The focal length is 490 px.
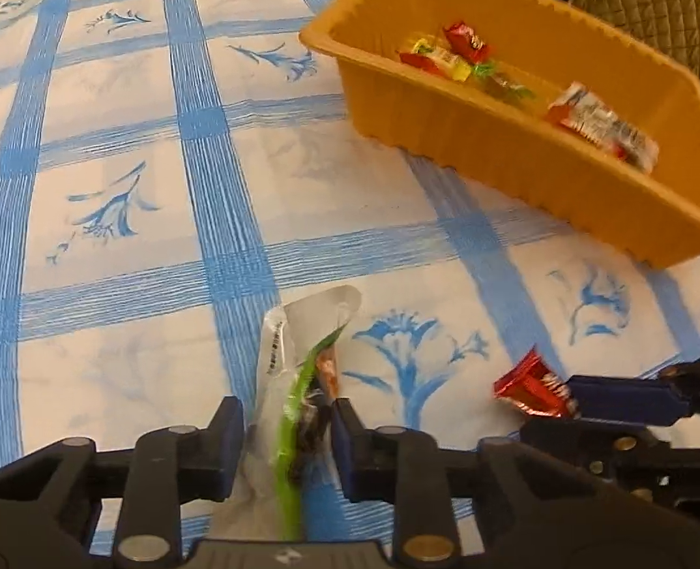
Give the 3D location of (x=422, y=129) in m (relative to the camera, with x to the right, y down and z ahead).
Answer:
(0.040, -0.083, 0.251)

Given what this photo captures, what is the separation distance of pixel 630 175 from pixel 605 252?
0.232ft

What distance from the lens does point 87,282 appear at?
0.652 ft

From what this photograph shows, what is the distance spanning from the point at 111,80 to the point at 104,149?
7.5 centimetres

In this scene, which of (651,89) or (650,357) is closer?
(650,357)

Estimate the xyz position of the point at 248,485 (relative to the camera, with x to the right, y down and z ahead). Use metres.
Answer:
(-0.034, 0.071, 0.158)

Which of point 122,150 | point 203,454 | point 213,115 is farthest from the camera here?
point 213,115

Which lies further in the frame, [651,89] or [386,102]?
[651,89]

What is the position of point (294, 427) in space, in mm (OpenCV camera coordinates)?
(-16, 43, 144)

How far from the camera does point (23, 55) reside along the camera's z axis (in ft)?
0.967

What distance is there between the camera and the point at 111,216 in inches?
8.68

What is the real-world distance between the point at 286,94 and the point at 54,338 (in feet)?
0.659

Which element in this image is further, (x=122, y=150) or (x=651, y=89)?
(x=651, y=89)

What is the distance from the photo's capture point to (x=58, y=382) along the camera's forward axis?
17.1cm

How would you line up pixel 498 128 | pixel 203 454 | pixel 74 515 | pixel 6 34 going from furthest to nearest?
pixel 6 34 → pixel 498 128 → pixel 203 454 → pixel 74 515

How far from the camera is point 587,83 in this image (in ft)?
1.135

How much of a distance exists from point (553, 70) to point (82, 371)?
0.392 metres

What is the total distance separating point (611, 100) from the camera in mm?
347

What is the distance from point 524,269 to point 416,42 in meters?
0.199

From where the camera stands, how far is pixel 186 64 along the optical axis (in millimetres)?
298

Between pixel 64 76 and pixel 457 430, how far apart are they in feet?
1.096

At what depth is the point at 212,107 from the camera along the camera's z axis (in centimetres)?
27.5

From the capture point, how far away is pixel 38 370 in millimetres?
172
